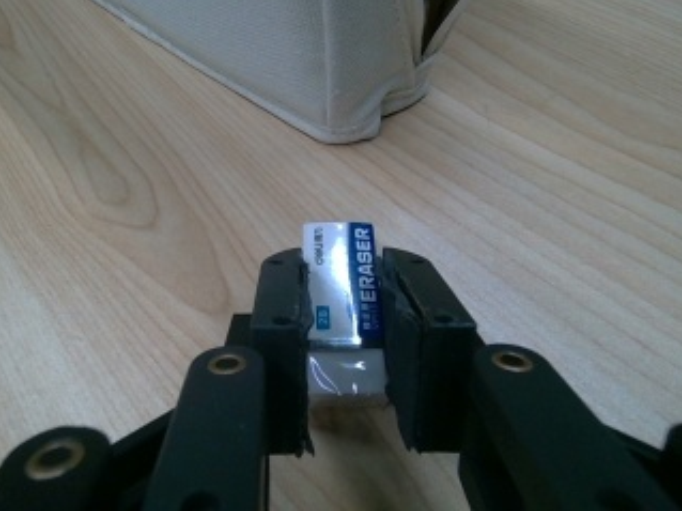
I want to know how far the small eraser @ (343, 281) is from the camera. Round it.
~0.09 m.
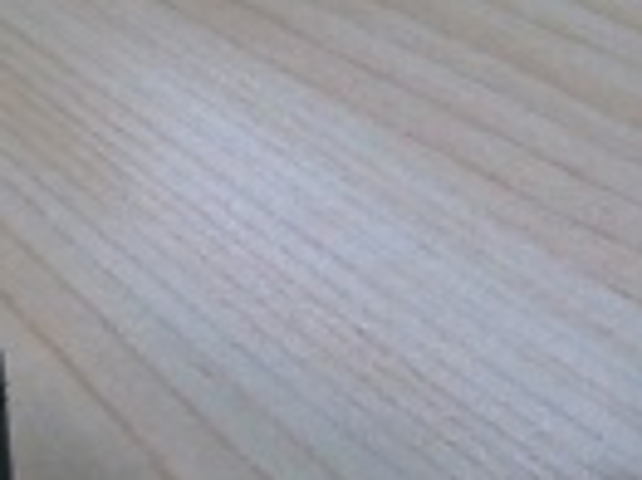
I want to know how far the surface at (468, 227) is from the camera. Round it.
~0.13 m.
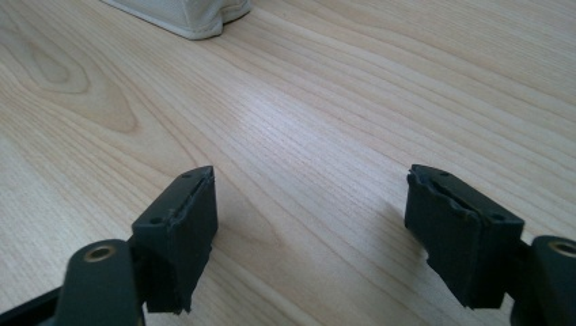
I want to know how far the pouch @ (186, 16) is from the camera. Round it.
~0.15 m.
